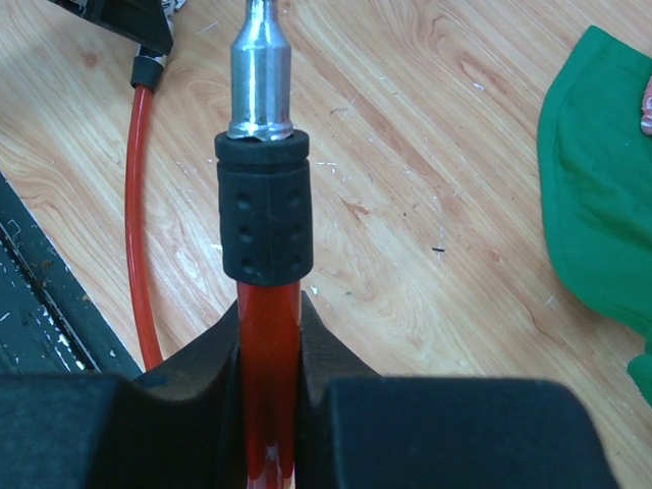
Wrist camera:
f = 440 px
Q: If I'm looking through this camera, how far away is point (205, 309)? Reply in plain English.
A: From where the picture was taken, point (205, 309) is about 32.6 cm away.
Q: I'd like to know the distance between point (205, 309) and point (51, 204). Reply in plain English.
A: The distance separating point (205, 309) and point (51, 204) is roughly 15.3 cm.
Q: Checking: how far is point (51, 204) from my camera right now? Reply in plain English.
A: In this image, the depth of point (51, 204) is roughly 33.5 cm.
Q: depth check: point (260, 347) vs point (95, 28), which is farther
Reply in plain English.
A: Between point (260, 347) and point (95, 28), the more distant from the lens is point (95, 28).
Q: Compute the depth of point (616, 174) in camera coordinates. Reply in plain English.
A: Point (616, 174) has a depth from the camera of 35.2 cm.
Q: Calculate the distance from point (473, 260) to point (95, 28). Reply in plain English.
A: In the real scene, point (473, 260) and point (95, 28) are separated by 37.5 cm, point to point.
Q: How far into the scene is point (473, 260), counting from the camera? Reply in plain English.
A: In camera coordinates, point (473, 260) has a depth of 34.4 cm.
